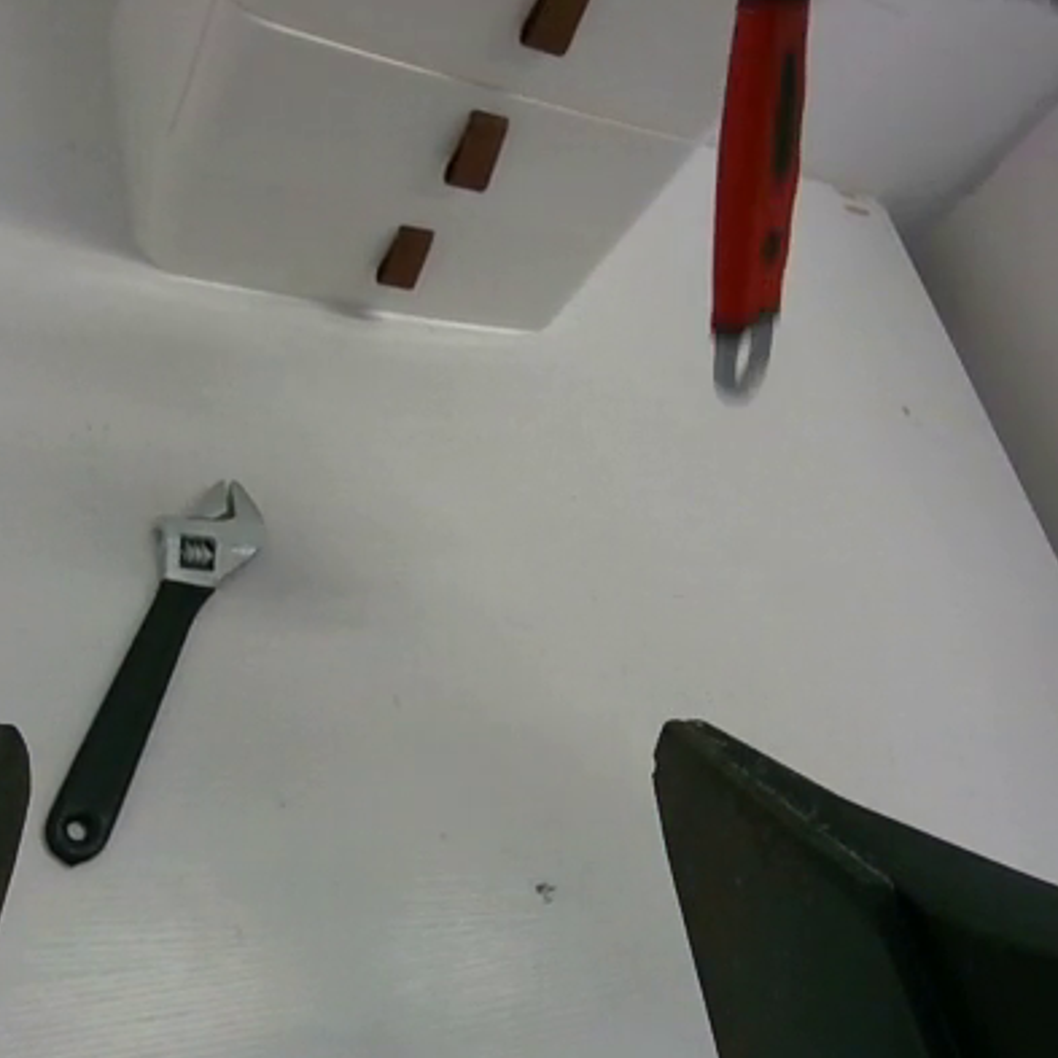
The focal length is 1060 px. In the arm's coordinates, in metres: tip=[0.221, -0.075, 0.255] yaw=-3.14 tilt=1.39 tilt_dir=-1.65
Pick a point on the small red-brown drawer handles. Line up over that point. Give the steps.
Small red-brown drawer handles: at (475, 152)
Spot straight below the gripper: (55, 1003)
Gap right in the picture ≈ 0.123 m
Gap up in the picture ≈ 0.375 m
Picture right, in the arm's axes = (cos(yaw), sin(yaw)) = (cos(-3.14), sin(-3.14)) = (-1.000, -0.002)
Picture up, in the arm's axes = (-sin(yaw), cos(yaw)) = (0.002, -1.000)
Move = gap right * picture right + gap up * picture up = 0.123 * (-1.000, -0.002) + 0.375 * (0.002, -1.000) = (-0.122, -0.375) m
Target = tip + move = (0.221, -0.075) + (-0.122, -0.375) = (0.099, -0.450) m
Distance to move = sqrt((-0.122)^2 + (-0.375)^2) = 0.394 m
Lined up before moving (within 0.02 m)? 0.394 >= 0.02, so no
